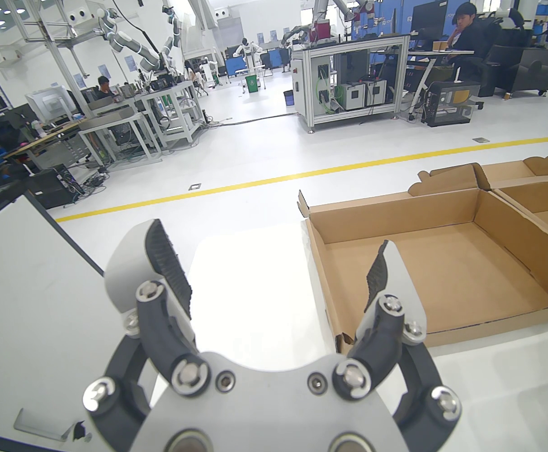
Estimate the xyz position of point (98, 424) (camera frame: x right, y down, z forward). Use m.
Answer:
(-0.050, 0.057, 0.054)

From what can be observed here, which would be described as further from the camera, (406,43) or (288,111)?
(288,111)

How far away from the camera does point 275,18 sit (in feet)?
15.910

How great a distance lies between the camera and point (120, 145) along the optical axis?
3.708 metres

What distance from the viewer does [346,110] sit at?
2.855 meters

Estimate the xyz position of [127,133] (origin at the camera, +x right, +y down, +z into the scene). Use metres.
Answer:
(-2.471, -1.563, 3.532)

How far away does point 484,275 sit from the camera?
0.307m

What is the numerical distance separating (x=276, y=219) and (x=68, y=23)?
481.9 cm

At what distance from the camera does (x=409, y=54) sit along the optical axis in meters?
2.464

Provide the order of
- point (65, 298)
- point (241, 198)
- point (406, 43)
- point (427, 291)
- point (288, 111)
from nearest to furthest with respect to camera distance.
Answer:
1. point (427, 291)
2. point (65, 298)
3. point (241, 198)
4. point (406, 43)
5. point (288, 111)

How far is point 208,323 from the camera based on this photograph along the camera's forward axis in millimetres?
331

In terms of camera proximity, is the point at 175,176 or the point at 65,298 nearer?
the point at 65,298

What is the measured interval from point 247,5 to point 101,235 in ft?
19.505

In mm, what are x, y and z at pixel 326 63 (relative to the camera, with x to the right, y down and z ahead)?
(643, -1983, 2618)

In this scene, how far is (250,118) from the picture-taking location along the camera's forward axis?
4.008 metres

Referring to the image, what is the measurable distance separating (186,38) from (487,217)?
19.401 feet

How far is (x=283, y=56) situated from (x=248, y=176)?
5.708 metres

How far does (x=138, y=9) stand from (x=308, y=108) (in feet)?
12.484

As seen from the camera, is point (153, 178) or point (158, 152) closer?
point (153, 178)

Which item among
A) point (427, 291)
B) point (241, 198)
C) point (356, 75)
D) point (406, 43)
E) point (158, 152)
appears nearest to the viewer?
point (427, 291)

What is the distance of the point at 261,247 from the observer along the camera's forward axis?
1.449 ft

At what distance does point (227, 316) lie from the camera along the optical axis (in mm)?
337

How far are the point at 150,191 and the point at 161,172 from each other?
50.8 cm
